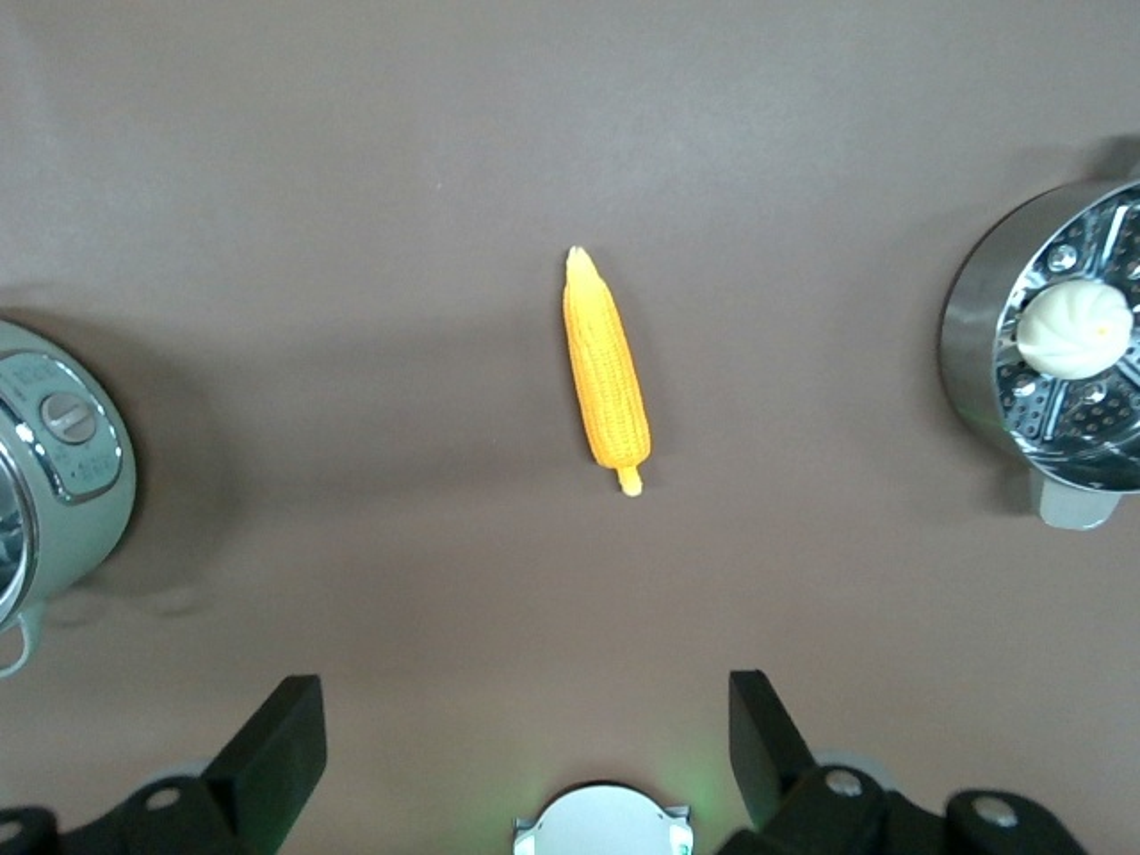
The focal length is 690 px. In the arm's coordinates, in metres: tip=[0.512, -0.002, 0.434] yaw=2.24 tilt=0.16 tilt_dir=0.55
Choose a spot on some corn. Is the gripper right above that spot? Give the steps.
Corn: pixel (608, 387)
Spot straight below the gripper: (565, 362)
Gap right in the image: about 0.034 m
Gap up in the image: about -0.013 m
Image right, in the arm's axes = (cos(yaw), sin(yaw)) = (cos(2.24), sin(2.24)) = (-0.620, 0.784)
Image up, in the arm's axes = (-sin(yaw), cos(yaw)) = (-0.784, -0.620)
Move = gap right * image right + gap up * image up = 0.034 * (-0.620, 0.784) + (-0.013) * (-0.784, -0.620) = (-0.011, 0.035) m
New position = tip + move = (0.512, -0.002) + (-0.011, 0.035) = (0.501, 0.033) m
Length of the move = sqrt((-0.011)^2 + 0.035^2) = 0.037 m
Lined up (within 0.02 m)? 0.037 >= 0.02, so no
